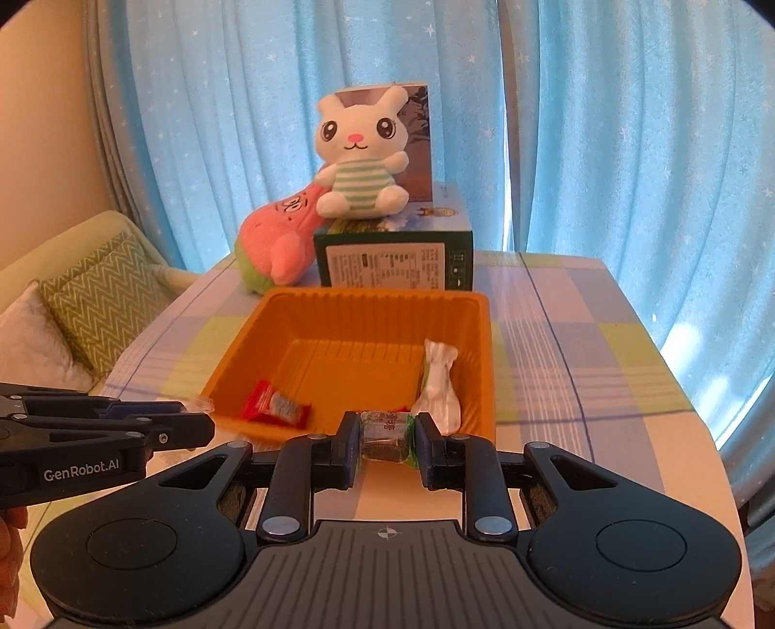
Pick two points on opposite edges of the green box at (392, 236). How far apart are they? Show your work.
Actual span ≈ 19.9 cm
Endpoints: (313, 236), (472, 236)
Apparent span = 472 - 313 = 159 px
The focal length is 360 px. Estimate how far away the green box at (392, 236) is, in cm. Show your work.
Distance = focal length · actual span / apparent span = 360 · 19.9 / 159 = 45.1 cm
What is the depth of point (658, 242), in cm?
56.9
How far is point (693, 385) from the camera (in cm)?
67.6
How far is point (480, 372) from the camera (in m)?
0.315
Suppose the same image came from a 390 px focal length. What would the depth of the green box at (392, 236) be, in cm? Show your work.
Distance = focal length · actual span / apparent span = 390 · 19.9 / 159 = 48.8 cm
